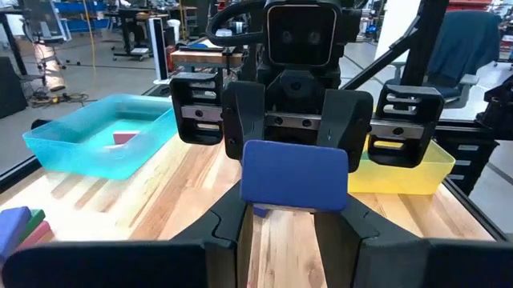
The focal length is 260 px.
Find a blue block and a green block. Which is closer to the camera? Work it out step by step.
Blue block: pixel (294, 174), depth ≈ 6.9 cm
Green block: pixel (38, 215), depth ≈ 32.6 cm
Depths: 6.9 < 32.6
Closer: blue block
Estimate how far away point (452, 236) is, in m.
0.35
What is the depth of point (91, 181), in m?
0.43
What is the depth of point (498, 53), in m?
2.01
